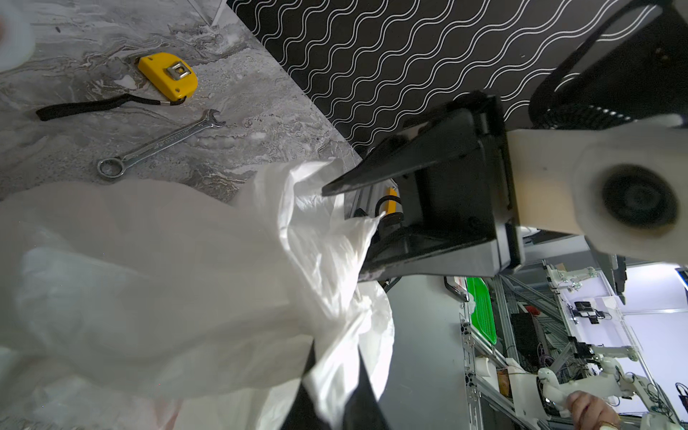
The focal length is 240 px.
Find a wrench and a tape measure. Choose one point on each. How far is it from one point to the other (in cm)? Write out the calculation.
Wrench: pixel (111, 165), depth ≈ 26.5 cm
Tape measure: pixel (163, 67), depth ≈ 32.1 cm
Offset in the image plane ≈ 13.0 cm
Depth offset = 32.1 − 26.5 = 5.6 cm
Total distance = √(offset in the image plane² + depth offset²) = √(13.0² + 5.6²) = 14.2 cm
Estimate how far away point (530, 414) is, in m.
0.721
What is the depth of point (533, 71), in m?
0.459
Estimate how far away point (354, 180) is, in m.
0.116
